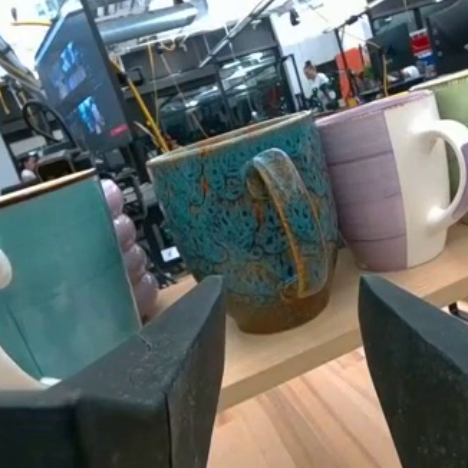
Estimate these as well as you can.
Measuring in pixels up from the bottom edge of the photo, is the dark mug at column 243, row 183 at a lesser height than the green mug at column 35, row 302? No
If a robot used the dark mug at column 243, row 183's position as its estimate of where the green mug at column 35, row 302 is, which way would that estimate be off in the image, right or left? Right
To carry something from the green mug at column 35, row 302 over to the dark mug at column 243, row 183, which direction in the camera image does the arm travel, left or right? Right
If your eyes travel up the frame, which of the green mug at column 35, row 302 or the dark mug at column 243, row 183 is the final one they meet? The dark mug
